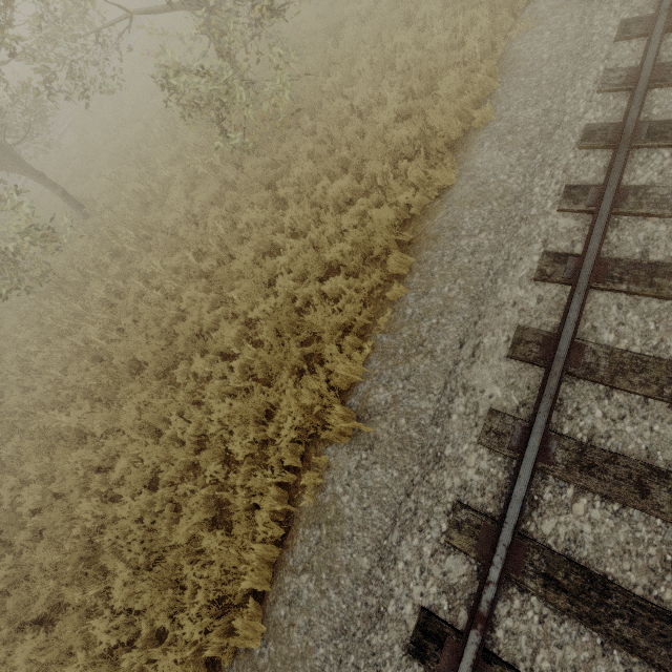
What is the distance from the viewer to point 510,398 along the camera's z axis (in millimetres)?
3684

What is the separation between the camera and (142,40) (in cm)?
1658

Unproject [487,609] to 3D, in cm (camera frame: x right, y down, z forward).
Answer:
(131, 237, 291)

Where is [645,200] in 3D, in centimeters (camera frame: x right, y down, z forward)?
(357, -157, 388)

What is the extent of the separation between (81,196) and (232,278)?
323 inches

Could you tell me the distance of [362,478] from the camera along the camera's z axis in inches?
162

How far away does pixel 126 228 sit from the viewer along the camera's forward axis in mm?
9805

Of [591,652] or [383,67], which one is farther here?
[383,67]

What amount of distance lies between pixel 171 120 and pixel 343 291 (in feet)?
30.8

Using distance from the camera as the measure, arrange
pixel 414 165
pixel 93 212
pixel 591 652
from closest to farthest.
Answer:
pixel 591 652 → pixel 414 165 → pixel 93 212

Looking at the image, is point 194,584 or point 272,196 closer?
point 194,584

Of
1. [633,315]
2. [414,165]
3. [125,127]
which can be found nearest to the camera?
[633,315]

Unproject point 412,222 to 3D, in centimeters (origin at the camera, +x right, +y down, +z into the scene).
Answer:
(135, -202, 595)

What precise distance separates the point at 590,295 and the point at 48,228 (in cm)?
1134

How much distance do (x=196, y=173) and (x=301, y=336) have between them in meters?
6.50

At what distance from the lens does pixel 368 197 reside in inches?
266

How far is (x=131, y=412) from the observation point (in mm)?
6441

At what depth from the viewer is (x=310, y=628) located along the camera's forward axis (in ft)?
12.2

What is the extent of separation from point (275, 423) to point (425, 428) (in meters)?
2.42

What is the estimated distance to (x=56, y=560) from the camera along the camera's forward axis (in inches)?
220

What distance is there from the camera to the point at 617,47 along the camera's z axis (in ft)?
16.1

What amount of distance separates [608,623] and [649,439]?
1577mm

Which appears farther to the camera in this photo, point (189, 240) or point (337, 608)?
point (189, 240)
